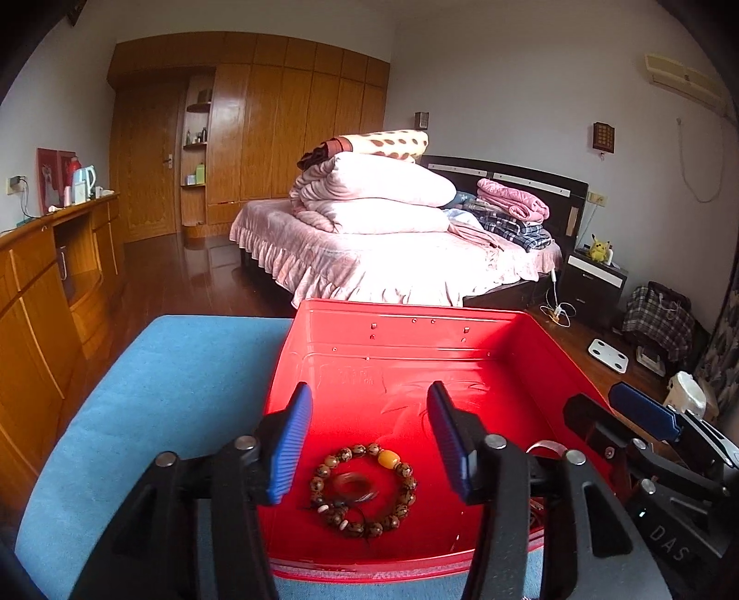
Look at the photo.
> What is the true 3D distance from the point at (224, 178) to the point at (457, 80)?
2.82 m
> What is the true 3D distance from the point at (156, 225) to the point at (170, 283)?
1.82 m
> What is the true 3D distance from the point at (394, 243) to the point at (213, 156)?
2.66 m
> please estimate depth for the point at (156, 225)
2.67 m
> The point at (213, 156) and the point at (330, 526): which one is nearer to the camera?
The point at (330, 526)
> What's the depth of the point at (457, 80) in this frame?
2.22 m
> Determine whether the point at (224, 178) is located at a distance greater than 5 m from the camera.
No
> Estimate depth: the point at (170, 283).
1.67 m
